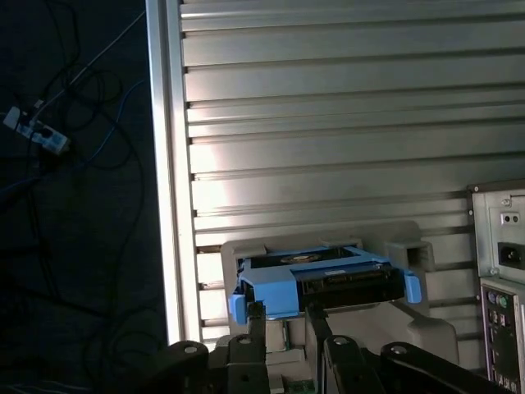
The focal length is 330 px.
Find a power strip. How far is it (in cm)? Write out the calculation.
Position in the image: (37, 132)
Edges: (6, 113), (66, 149)
Size in the image = √((66 - 6)² + (149 - 113)²) = 70 px
Physical size ≈ 24.4 cm
Distance from the camera = focal length × physical size / size in the image = 330 × 24.4 / 70 = 115.0 cm
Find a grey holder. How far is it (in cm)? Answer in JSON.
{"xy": [426, 324], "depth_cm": 21.7}
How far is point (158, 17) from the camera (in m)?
0.36
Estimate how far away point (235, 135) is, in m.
0.36
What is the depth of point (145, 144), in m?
1.18
